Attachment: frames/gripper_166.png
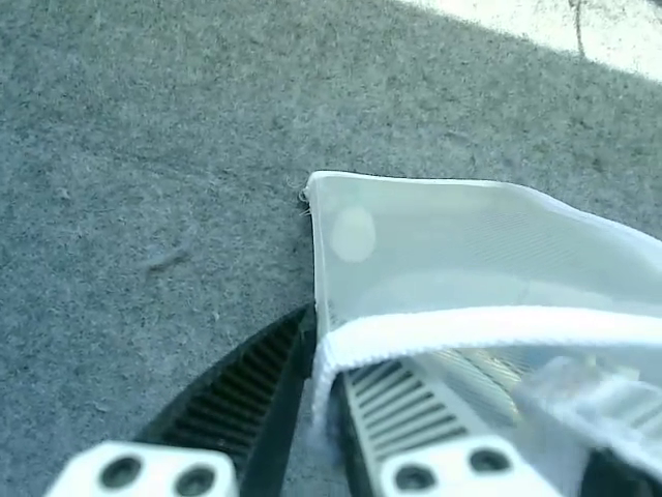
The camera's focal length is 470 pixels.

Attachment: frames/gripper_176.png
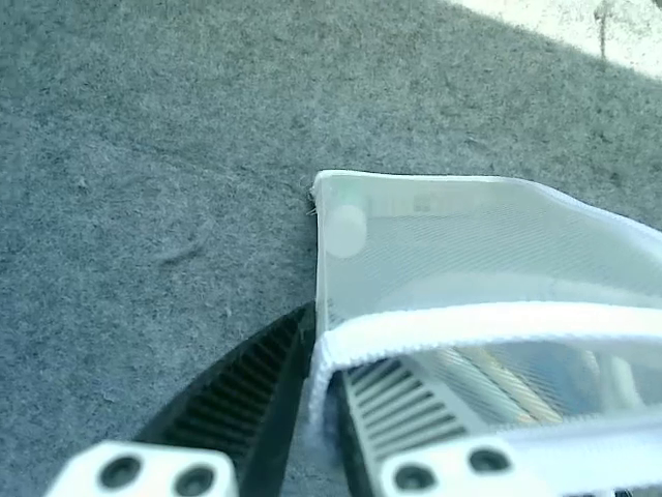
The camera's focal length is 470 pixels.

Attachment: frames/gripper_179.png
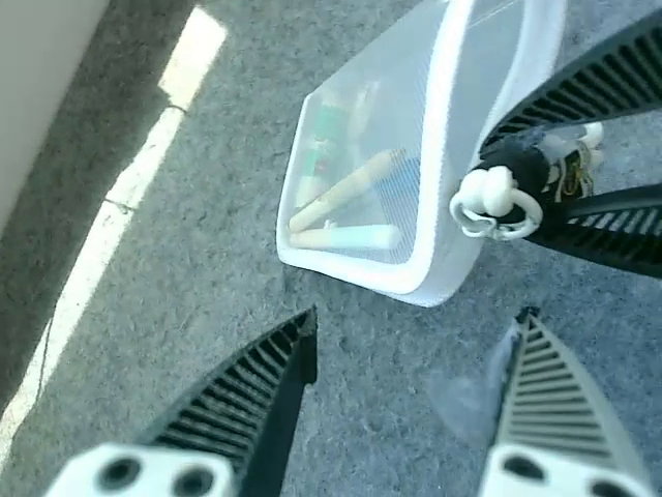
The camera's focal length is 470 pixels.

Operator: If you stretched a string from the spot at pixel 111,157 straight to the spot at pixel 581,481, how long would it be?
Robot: It comes to 0.439m.
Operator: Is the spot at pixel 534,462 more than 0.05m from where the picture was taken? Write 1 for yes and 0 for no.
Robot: 1
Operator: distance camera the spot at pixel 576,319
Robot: I'd say 0.276m.
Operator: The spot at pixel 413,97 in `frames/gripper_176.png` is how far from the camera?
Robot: It's about 0.298m away.
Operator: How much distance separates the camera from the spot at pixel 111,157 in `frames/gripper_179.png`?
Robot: About 0.421m.
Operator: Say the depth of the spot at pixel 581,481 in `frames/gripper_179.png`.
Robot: 0.068m, roughly.
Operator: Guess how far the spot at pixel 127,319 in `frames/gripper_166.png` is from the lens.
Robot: I'd say 0.290m.
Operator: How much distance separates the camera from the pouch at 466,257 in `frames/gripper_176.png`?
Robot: That's 0.265m.
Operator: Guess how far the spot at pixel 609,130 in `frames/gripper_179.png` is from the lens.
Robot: It's roughly 0.285m from the lens.
